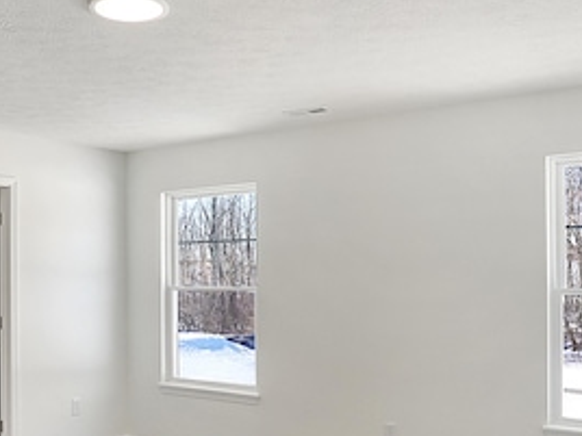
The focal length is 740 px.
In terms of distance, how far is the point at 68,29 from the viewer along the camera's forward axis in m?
2.98

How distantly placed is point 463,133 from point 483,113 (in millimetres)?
151

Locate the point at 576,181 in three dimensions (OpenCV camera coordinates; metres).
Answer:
(1.56, -0.19, 4.24)

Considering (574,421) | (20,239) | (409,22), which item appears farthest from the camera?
(20,239)

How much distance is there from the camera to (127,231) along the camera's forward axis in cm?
589

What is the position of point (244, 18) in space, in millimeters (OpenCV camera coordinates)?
(-188, -769, 2933)

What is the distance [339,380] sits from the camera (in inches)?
190

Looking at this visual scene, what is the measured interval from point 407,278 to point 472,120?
1.00m

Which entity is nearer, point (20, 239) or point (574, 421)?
point (574, 421)

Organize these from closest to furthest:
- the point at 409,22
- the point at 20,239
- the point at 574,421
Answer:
the point at 409,22
the point at 574,421
the point at 20,239

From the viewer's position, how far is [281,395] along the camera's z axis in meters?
5.05

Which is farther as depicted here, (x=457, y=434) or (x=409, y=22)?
(x=457, y=434)

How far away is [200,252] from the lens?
566 centimetres

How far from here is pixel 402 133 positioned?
184 inches

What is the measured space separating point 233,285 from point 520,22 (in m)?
2.99

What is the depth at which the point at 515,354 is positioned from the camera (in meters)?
4.22

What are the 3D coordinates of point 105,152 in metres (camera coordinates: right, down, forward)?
(-1.46, -0.50, 5.76)

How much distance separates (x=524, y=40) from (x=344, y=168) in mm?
1755

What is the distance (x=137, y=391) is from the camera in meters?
5.77

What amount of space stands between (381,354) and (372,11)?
2412mm

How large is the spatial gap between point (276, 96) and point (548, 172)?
1.55 meters

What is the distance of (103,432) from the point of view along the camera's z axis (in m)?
5.58

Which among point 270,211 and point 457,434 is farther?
point 270,211
